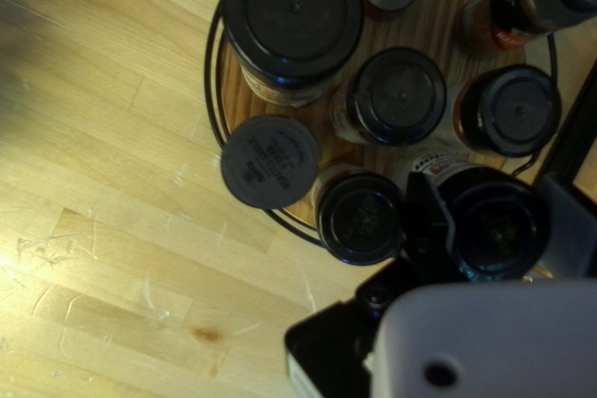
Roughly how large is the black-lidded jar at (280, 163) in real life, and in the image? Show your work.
Physical size ~ 4.0 cm
Endpoints: (222, 154), (317, 170)
Size in pixels = sqrt((317 - 222)**2 + (170 - 154)**2) = 96 px
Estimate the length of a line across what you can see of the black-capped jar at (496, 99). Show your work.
Physical size ~ 3.9 cm
Endpoints: (490, 152), (500, 68)
Size in pixels = sqrt((500 - 490)**2 + (152 - 68)**2) = 85 px
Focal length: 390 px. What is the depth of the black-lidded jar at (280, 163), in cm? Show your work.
Distance from the camera = focal length * physical size / size in pixels = 390 * 4.0 / 96 = 16.2 cm
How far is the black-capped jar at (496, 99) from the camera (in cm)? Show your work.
Distance from the camera = focal length * physical size / size in pixels = 390 * 3.9 / 85 = 17.9 cm
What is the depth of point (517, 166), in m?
0.328
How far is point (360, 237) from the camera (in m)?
0.202
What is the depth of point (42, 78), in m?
0.270
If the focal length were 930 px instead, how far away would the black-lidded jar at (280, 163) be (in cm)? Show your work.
Distance from the camera = focal length * physical size / size in pixels = 930 * 4.0 / 96 = 38.8 cm
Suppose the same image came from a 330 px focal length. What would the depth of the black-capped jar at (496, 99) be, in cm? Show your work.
Distance from the camera = focal length * physical size / size in pixels = 330 * 3.9 / 85 = 15.1 cm
